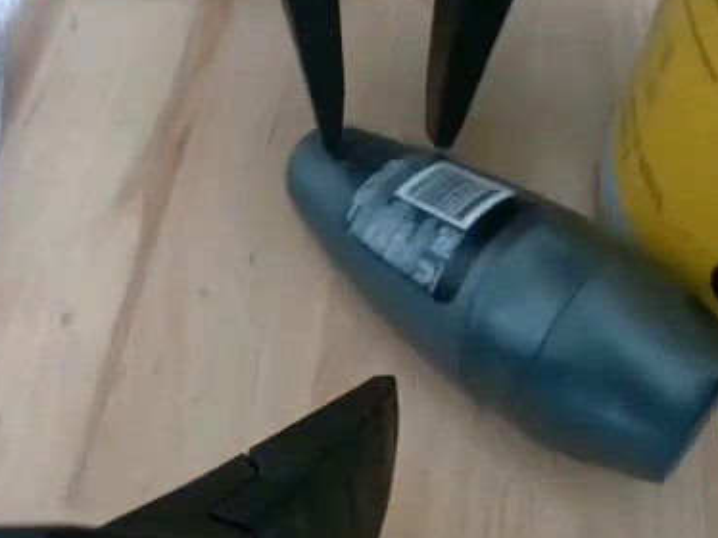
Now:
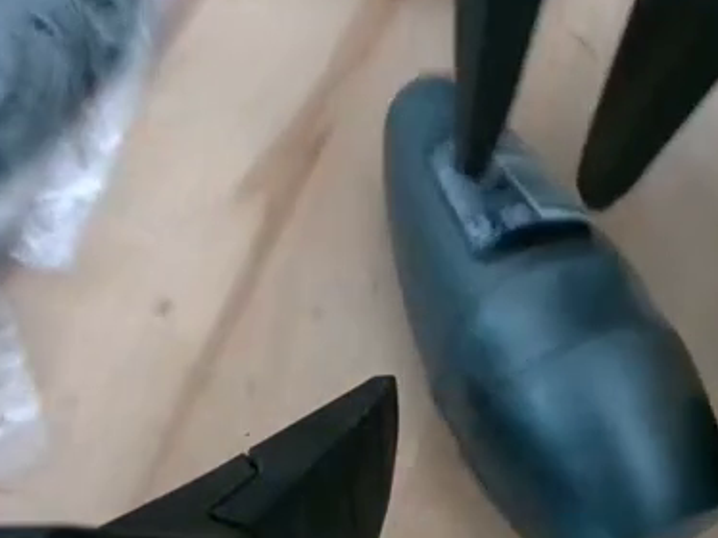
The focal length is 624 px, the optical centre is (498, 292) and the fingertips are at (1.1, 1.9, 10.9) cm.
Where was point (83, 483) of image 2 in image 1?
[22, 484]
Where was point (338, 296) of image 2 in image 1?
[222, 274]
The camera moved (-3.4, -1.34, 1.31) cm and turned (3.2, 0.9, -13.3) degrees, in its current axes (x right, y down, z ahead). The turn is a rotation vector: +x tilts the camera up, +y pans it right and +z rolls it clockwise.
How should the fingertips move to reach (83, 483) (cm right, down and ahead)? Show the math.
In image 1: (22, 484)
Lens distortion: small
With the camera's turn undone = (22, 484) rotated by (-3.2, -0.9, 13.3) degrees = (-37, 405)
Parallax in x = -37 - 83 = -120 px
Pixels from centre = -37 - 498 = -535 px
Depth = (focal length * move right - pixels from centre * move ahead) / parallax = (624 * (-3.4) - (-535) * 1.31) / (-120) = (-2121.6 - (-700.85)) / (-120) = -1420.75 / (-120) = 11.8 cm
Right of the camera = (x - centre x) * depth / focal length = (83 - 498) * 11.8 / 624 = -7.8 cm
Down from the camera = (y - centre y) * depth / focal length = (483 - 292) * 11.8 / 624 = 3.6 cm
From the fingertips = (right, down, depth) - fingertips = (-7.8, 3.6, 11.8) - (1.1, 1.9, 10.9) = (-8.9, 1.7, 0.9) cm
Between the fingers? no
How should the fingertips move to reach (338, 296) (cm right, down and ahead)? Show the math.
In image 1: (222, 274)
Lens distortion: small
With the camera's turn undone = (222, 274) rotated by (-3.2, -0.9, 13.3) degrees = (219, 244)
Parallax in x = 219 - 338 = -119 px
Pixels from centre = 219 - 498 = -279 px
Depth = (focal length * move right - pixels from centre * move ahead) / parallax = (624 * (-3.4) - (-279) * 1.31) / (-119) = (-2121.6 - (-365.49)) / (-119) = -1756.11 / (-119) = 14.8 cm
Right of the camera = (x - centre x) * depth / focal length = (338 - 498) * 14.8 / 624 = -3.8 cm
Down from the camera = (y - centre y) * depth / focal length = (296 - 292) * 14.8 / 624 = 0.1 cm
From the fingertips = (right, down, depth) - fingertips = (-3.8, 0.1, 14.8) - (1.1, 1.9, 10.9) = (-4.9, -1.8, 3.9) cm
Between the fingers? no
